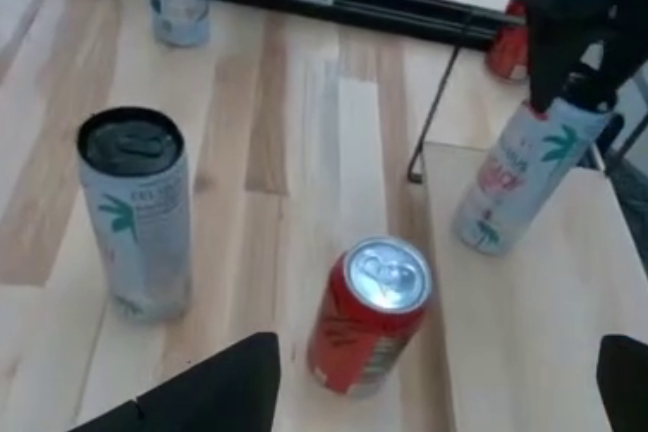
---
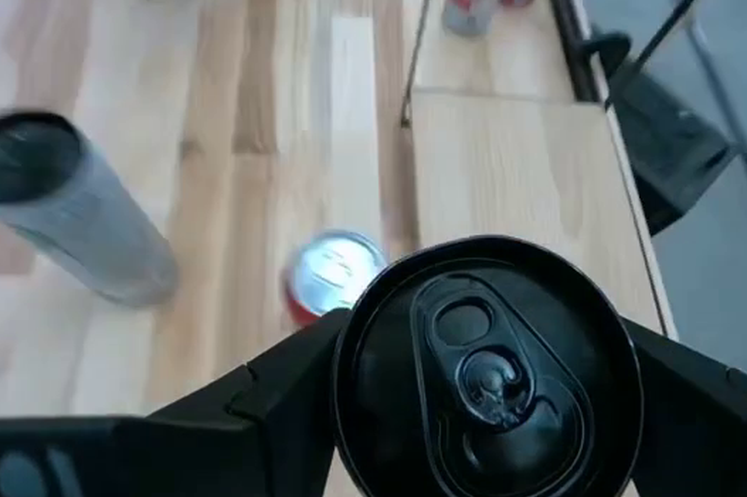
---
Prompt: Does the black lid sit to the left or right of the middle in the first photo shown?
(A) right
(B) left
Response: B

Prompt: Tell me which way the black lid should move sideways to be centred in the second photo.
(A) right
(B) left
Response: B

